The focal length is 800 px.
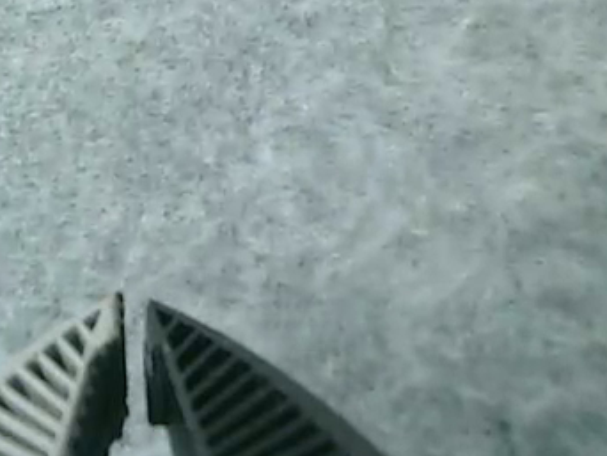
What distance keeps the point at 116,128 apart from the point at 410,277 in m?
0.072

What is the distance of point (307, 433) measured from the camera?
0.094 metres

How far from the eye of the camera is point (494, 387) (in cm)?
15.8

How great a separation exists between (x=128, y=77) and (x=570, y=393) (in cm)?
11.3

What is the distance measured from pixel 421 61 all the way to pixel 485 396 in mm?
73

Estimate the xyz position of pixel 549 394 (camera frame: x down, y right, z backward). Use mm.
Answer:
(31, 45, -157)

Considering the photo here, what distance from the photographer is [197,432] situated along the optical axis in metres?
0.095

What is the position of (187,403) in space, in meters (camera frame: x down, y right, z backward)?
(0.022, -0.015, -0.101)

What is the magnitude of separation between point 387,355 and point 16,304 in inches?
3.04

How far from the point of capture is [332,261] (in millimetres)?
166

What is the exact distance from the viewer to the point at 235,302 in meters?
0.164

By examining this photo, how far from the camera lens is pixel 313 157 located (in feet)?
0.570

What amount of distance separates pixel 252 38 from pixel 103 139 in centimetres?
4.2

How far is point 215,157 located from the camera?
174 mm

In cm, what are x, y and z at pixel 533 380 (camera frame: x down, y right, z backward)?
(2.8, 4.3, -15.8)

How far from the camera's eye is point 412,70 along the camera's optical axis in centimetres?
18.0

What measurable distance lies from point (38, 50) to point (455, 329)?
113 mm

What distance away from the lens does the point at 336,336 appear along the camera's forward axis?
161mm
